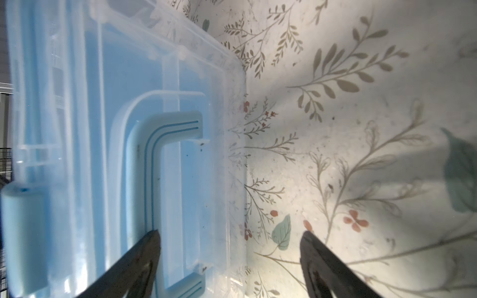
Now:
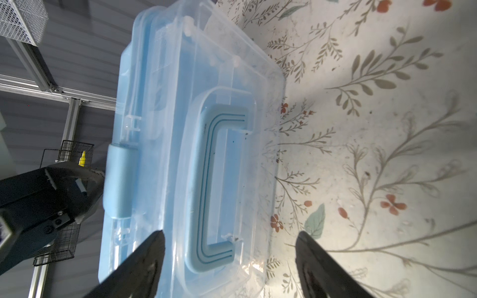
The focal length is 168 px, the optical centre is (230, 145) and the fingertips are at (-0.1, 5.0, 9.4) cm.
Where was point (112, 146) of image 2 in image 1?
[4, 195]
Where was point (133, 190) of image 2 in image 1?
[46, 250]
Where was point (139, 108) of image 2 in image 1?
[38, 132]
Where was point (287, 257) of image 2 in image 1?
[257, 265]
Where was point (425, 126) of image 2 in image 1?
[389, 138]
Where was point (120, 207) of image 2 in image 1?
[26, 279]
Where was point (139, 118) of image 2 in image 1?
[40, 147]
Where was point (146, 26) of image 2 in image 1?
[29, 8]
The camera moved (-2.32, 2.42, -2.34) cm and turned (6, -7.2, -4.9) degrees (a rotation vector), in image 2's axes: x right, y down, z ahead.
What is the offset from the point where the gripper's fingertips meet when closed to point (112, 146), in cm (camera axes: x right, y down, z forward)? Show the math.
Match in image 1: (4, 195)
Lens distortion: small
With the camera's turn undone = (4, 195) rotated by (-6, 7.2, 4.9) degrees = (46, 189)
Shift in x = 46 - 112 = -66 px
Pixels from centre = 46 - 230 = -184 px
Depth = (focal length * move right - pixels from centre * move ahead) / shift = (168 * (-2.32) - (-184) * (-2.34)) / (-66) = (-389.76 - 430.56) / (-66) = -820.32 / (-66) = 12.4 cm
Right of the camera = (x - centre x) * depth / focal length = (112 - 230) * 12.4 / 168 = -8.7 cm
Down from the camera = (y - centre y) * depth / focal length = (146 - 145) * 12.4 / 168 = 0.1 cm
From the fingertips = (right, down, depth) - fingertips = (-8.7, 0.1, 12.4) - (-0.1, 5.0, 9.4) = (-8.6, -4.9, 3.0) cm
Would the fingertips close on that exact spot? no
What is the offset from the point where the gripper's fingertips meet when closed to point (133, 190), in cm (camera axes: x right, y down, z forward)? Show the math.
Match in image 1: (46, 250)
Lens distortion: small
With the camera's turn undone = (46, 250) rotated by (-6, 7.2, 4.9) degrees = (69, 246)
Shift in x = 69 - 133 = -64 px
Pixels from centre = 69 - 230 = -161 px
Depth = (focal length * move right - pixels from centre * move ahead) / shift = (168 * (-2.32) - (-161) * (-2.34)) / (-64) = (-389.76 - 376.74) / (-64) = -766.5 / (-64) = 12.0 cm
Right of the camera ~ -6.9 cm
Down from the camera ~ 3.0 cm
From the fingertips = (right, down, depth) - fingertips = (-6.9, 3.0, 12.0) - (-0.1, 5.0, 9.4) = (-6.8, -2.0, 2.6) cm
Would the fingertips close on that exact spot? no
